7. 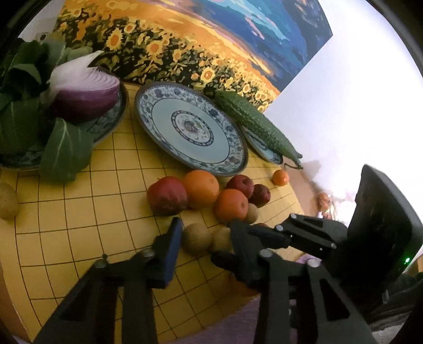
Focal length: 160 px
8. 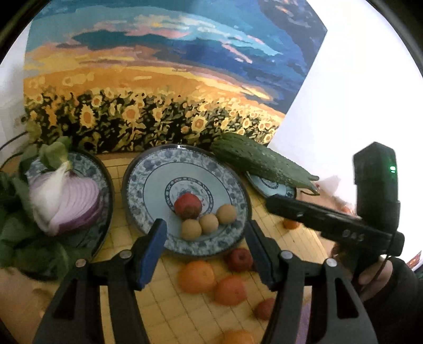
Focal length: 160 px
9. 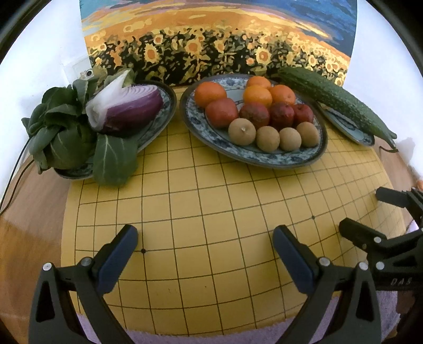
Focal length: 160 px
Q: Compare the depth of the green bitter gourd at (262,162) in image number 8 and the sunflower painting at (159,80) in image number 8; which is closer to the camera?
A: the sunflower painting
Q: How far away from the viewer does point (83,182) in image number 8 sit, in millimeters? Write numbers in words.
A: one hundred twenty-one millimetres
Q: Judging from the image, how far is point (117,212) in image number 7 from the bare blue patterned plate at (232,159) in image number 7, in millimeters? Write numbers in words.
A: one hundred sixty-three millimetres
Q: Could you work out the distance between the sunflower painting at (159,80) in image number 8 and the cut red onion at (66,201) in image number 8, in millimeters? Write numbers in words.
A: one hundred seventy-three millimetres
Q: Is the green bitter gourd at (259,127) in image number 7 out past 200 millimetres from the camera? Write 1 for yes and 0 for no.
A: 1
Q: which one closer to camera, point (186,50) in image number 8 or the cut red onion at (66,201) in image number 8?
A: the cut red onion at (66,201) in image number 8
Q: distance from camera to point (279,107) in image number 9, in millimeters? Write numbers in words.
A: one hundred thirty-nine millimetres
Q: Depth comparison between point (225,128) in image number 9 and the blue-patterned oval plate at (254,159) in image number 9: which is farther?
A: point (225,128) in image number 9
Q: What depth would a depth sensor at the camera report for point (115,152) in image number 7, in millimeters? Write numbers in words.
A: one hundred thirty millimetres
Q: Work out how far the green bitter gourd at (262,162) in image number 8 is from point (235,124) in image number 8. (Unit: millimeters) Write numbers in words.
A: eighty-nine millimetres
